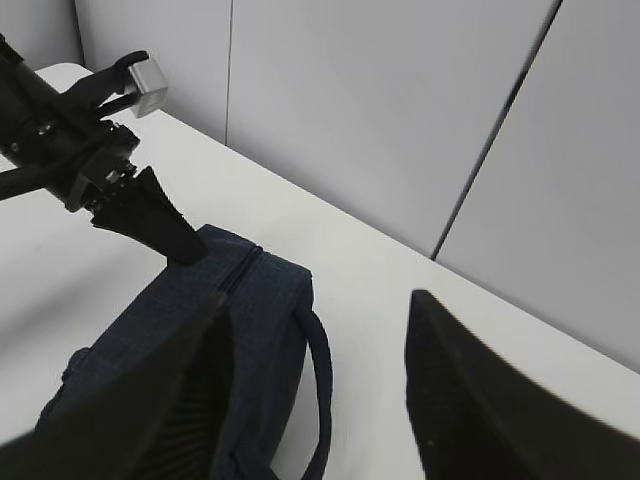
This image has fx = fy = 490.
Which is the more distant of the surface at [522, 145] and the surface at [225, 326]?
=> The surface at [522, 145] is farther.
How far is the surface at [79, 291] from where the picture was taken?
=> I'd estimate 56.2 centimetres.
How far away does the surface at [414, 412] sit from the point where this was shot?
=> It's 10.9 centimetres away.
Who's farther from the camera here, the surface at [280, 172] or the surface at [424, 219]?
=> The surface at [280, 172], I'd say.
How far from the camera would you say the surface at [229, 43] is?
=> 71.8 centimetres, roughly.
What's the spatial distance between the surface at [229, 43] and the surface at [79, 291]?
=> The distance is about 39.9 centimetres.
